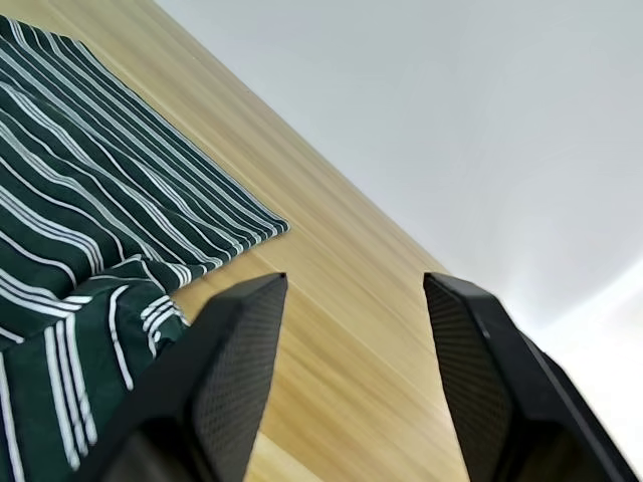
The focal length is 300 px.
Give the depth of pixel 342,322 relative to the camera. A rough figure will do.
About 0.32 m from the camera.
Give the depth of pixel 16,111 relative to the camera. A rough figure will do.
About 0.22 m from the camera.
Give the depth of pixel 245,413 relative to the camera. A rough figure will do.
About 0.07 m from the camera.
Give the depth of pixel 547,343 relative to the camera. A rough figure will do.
About 0.73 m from the camera.
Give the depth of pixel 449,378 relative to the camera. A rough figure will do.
About 0.08 m from the camera.
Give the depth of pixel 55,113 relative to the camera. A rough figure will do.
About 0.25 m from the camera.
